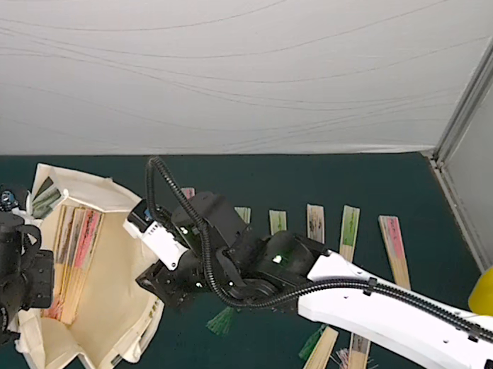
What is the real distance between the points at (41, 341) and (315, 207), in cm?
66.8
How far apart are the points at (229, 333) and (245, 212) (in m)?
0.283
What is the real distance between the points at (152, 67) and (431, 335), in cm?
76.7
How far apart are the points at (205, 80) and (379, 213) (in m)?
0.473
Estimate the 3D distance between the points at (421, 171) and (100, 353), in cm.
90.3
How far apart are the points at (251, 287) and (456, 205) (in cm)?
88.1
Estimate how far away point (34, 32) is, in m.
1.018
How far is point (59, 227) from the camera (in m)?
0.917
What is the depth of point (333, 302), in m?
0.507
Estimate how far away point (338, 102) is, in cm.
115.9
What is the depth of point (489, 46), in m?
1.058
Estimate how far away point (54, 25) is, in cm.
100.1
